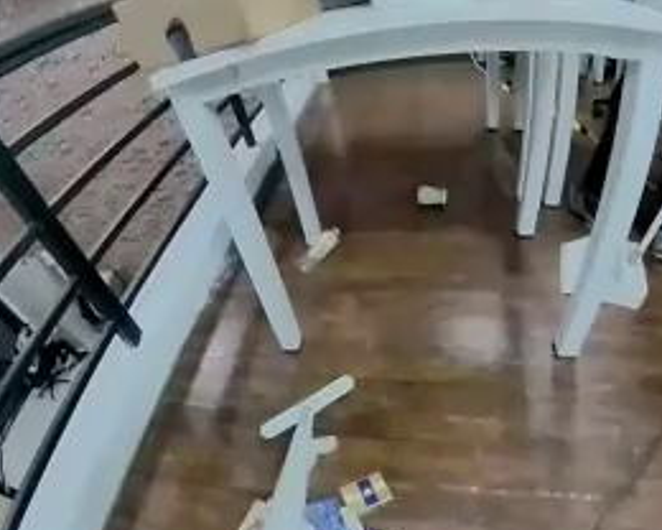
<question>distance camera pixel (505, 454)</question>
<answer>Roughly 751 mm.</answer>
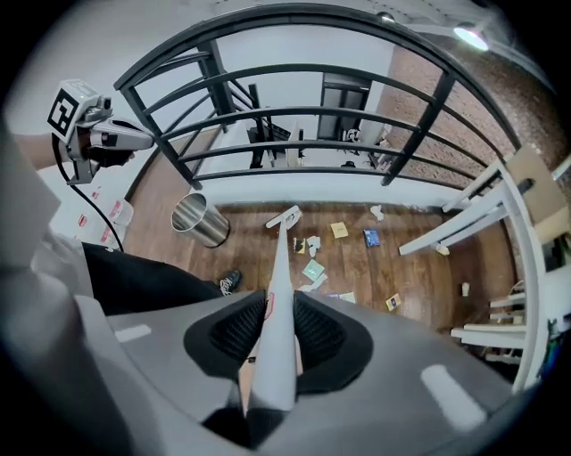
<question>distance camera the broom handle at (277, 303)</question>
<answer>Roughly 105 mm.</answer>
